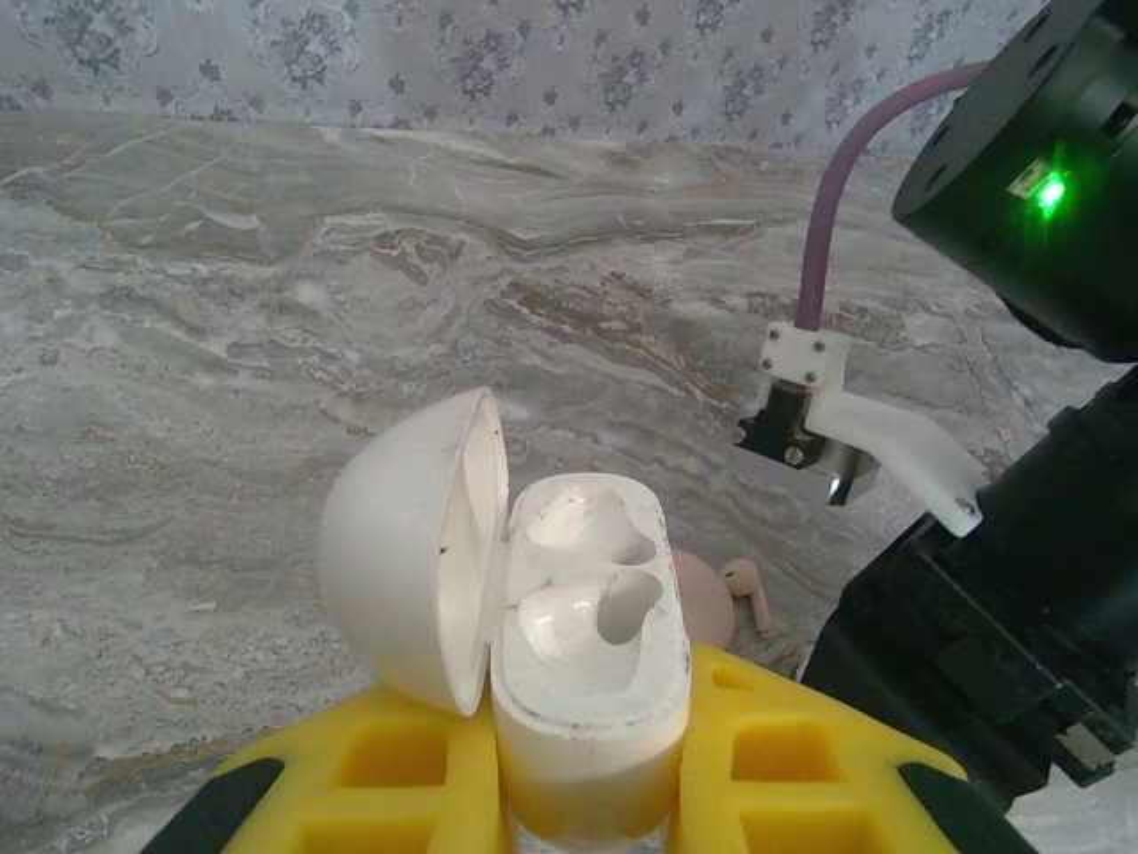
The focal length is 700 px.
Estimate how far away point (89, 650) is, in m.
0.217
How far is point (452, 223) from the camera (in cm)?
41.5
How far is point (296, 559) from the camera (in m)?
0.254
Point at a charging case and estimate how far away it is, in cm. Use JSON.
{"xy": [448, 588], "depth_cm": 6.3}
